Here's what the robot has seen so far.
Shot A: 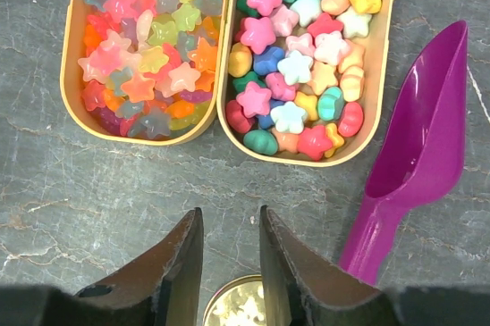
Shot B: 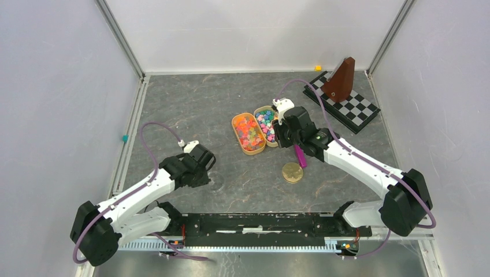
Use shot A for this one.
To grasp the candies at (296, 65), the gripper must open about 22 mm.
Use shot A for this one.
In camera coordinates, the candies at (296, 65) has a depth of 253 mm.
